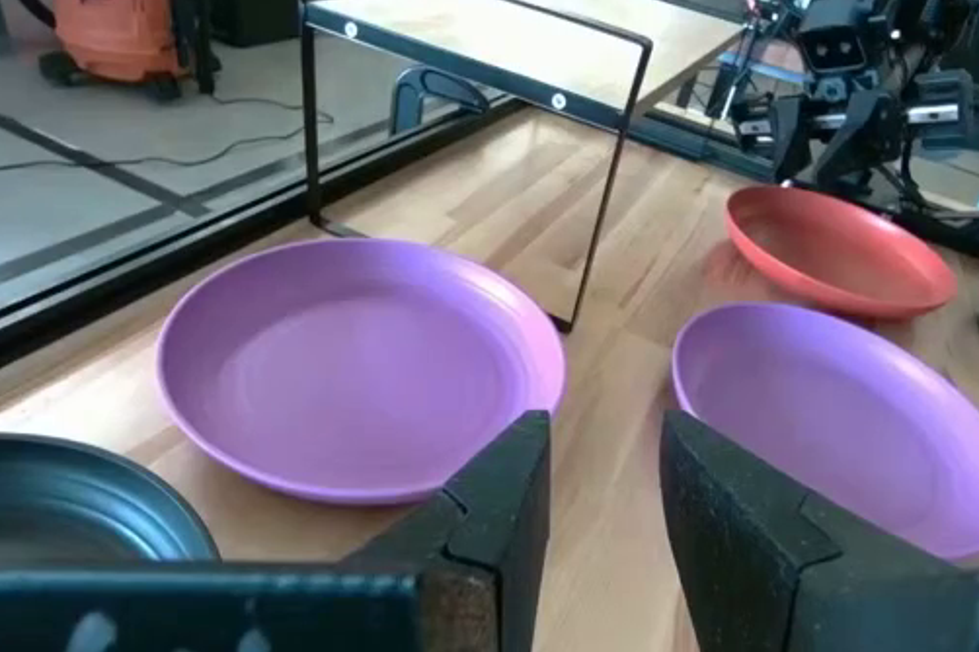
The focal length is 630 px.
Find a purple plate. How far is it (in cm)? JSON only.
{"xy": [359, 354], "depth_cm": 34.6}
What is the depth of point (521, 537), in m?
0.067
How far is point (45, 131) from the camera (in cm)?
223.9
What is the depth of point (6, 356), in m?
0.295
